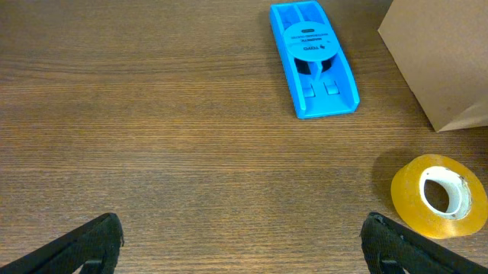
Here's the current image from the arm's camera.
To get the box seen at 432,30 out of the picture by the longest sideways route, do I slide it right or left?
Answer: left
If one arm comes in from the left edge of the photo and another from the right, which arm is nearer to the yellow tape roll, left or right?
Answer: right
